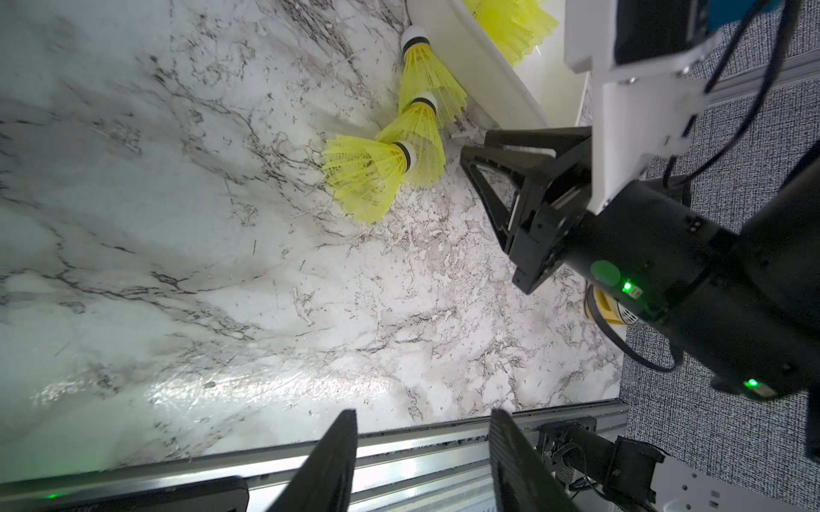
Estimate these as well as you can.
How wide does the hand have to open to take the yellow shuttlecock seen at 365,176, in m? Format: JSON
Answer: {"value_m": 0.062}
